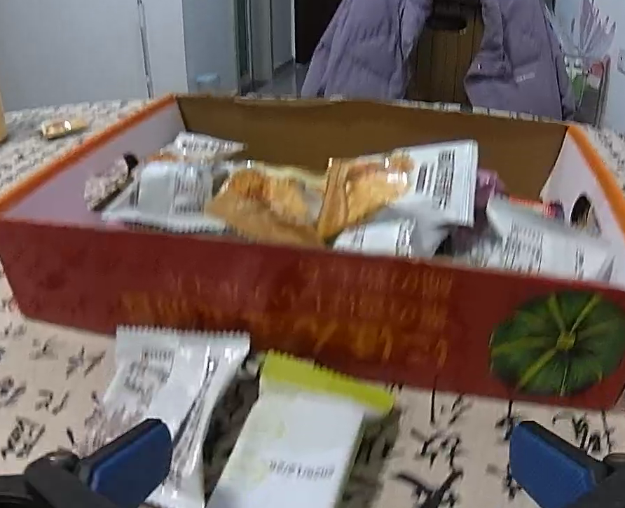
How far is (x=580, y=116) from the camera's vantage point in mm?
1820

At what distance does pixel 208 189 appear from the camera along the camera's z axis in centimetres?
26.1

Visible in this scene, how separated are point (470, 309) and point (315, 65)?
1.145 metres

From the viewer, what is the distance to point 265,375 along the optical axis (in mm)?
209

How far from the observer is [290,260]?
201 mm

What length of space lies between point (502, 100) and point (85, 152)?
3.212 ft

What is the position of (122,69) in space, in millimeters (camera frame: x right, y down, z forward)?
(-1085, -1066, 2724)

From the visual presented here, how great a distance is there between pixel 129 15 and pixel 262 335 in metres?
2.876

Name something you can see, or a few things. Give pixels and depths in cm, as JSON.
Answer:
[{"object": "orange cardboard box", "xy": [270, 301], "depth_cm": 21.6}, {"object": "yellow-green snack packet", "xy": [288, 480], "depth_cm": 16.3}, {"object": "white snack packet", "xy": [174, 406], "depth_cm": 20.4}]

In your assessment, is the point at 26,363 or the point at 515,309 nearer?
the point at 515,309

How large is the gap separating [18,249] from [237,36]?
354.7 cm

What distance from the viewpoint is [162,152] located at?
0.391m

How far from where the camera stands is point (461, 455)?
193mm

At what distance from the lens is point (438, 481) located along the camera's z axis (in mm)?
183

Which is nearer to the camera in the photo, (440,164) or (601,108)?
(440,164)

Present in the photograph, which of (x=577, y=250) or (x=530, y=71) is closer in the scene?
(x=577, y=250)

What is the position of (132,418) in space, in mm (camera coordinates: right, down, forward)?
(-75, 66, 198)

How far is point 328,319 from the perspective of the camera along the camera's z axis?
21.4cm
